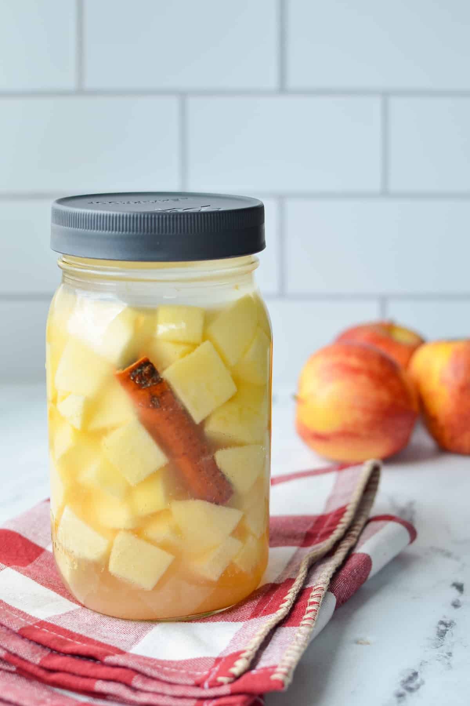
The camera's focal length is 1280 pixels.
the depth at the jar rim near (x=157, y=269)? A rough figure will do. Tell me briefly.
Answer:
It's 54 cm away.
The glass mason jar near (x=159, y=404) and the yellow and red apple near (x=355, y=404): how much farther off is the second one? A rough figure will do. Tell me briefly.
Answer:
26 cm, approximately.
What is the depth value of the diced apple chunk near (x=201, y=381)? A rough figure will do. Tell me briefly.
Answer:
Depth: 54 cm.
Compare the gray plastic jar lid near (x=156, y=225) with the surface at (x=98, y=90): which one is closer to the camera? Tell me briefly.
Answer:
The gray plastic jar lid near (x=156, y=225) is closest.
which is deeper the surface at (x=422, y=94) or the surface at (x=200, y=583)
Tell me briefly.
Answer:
That would be the surface at (x=422, y=94).
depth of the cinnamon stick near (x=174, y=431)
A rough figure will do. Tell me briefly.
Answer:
Somewhere near 54 cm.
